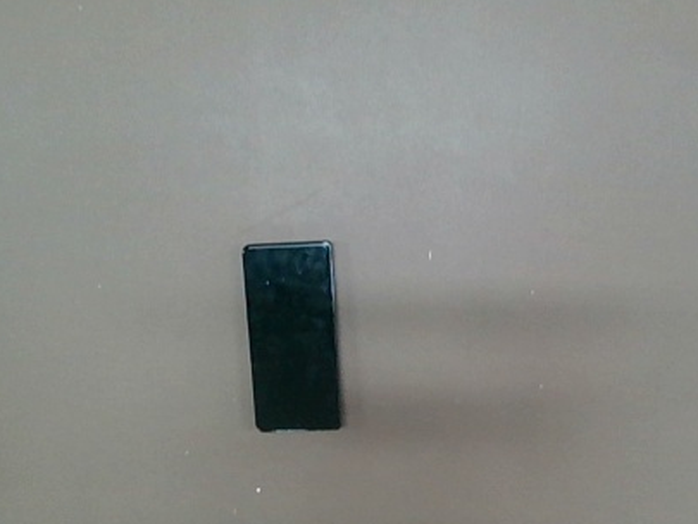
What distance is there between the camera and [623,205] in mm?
530

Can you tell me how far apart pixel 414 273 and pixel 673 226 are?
215 mm

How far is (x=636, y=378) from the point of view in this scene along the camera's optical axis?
1.777 feet

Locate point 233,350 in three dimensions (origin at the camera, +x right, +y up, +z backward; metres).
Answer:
(-0.096, -0.076, -0.569)

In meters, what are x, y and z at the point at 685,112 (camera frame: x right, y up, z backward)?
(0.268, 0.119, -0.519)

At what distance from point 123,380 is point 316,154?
25.2cm

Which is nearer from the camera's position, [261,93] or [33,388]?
[261,93]

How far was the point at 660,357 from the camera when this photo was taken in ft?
1.765

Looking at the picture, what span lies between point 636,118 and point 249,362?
37.5 cm

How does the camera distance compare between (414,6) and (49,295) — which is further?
(49,295)

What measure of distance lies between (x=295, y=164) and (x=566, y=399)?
299mm

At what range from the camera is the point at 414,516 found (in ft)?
1.868

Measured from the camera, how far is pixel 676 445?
543mm

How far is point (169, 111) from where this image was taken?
21.83 inches

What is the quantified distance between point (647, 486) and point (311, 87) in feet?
1.450

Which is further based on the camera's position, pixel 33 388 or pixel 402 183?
pixel 33 388

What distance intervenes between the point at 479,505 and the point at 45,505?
384 mm

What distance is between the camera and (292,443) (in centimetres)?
57.3

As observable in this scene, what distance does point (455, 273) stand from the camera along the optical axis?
21.53 inches

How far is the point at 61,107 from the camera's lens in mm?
562

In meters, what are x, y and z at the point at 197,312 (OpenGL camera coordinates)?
(-0.125, -0.043, -0.568)
